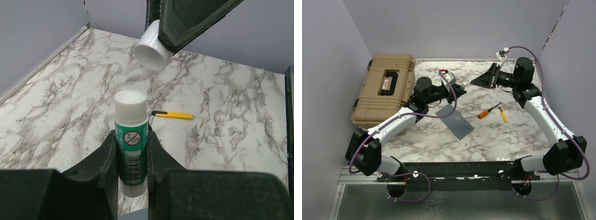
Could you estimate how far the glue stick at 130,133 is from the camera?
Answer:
Measured from the camera, the glue stick at 130,133 is 4.3 inches away.
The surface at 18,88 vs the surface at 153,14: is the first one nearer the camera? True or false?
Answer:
false
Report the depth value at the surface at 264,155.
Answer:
The surface at 264,155 has a depth from the camera of 17.5 inches.
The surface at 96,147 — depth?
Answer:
Measured from the camera, the surface at 96,147 is 17.6 inches away.
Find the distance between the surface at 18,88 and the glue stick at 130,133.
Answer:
The vector from the surface at 18,88 to the glue stick at 130,133 has a length of 23.2 inches.
